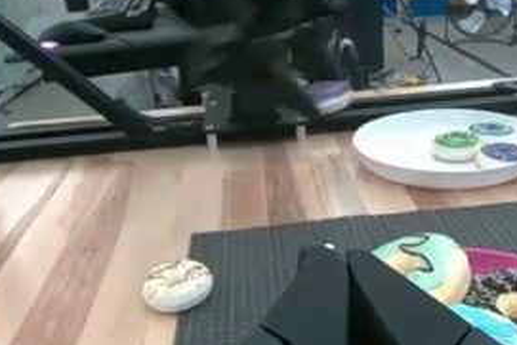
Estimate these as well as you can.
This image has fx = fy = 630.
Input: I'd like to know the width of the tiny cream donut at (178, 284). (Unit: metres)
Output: Just about 0.05 m.
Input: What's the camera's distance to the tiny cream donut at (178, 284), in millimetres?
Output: That's 428 mm.
